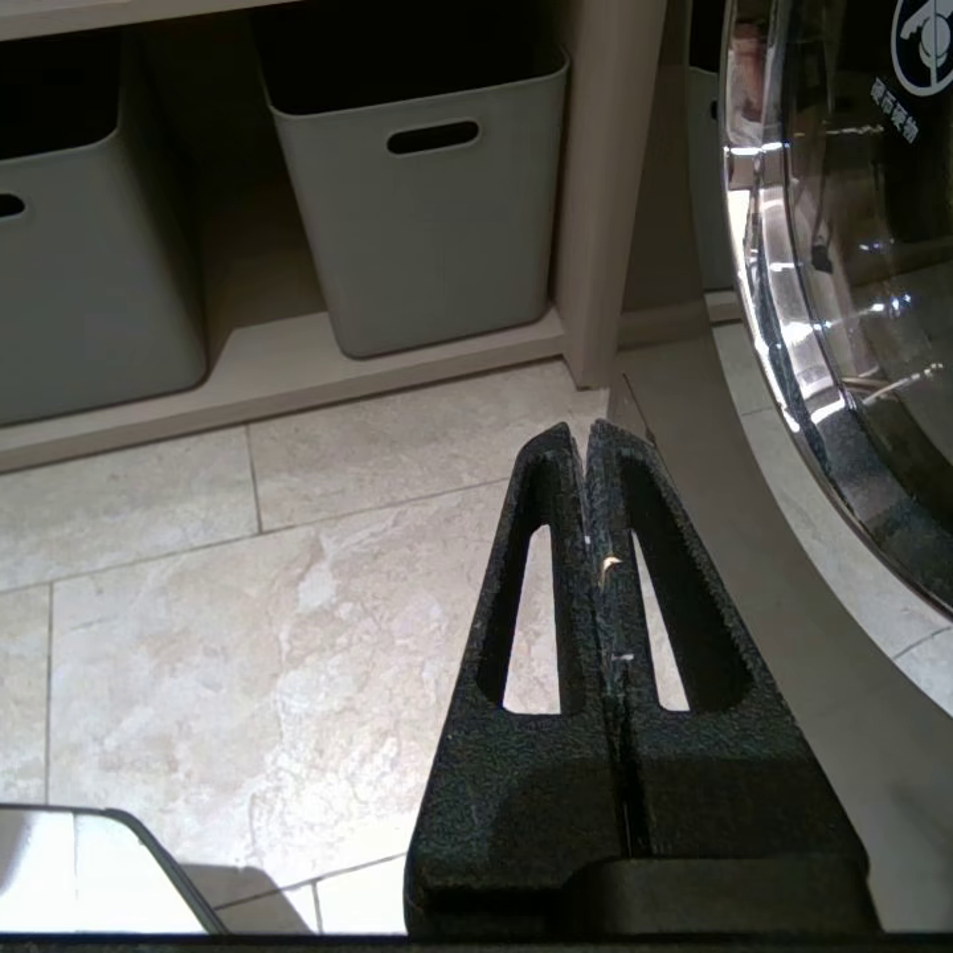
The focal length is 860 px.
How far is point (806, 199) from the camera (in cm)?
37.6
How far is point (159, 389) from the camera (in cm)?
86.1
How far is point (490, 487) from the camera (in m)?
0.865
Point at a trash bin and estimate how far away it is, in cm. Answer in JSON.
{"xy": [410, 68], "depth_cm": 86.1}
